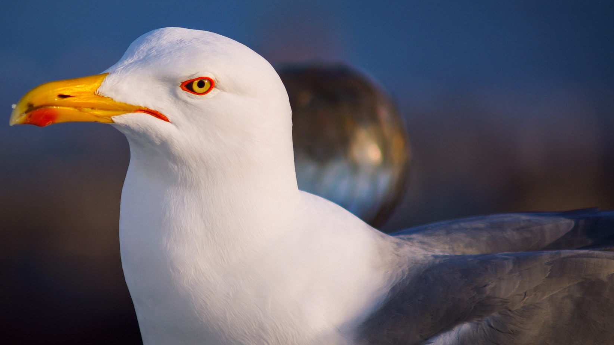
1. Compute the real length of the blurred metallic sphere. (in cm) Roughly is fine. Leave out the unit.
9
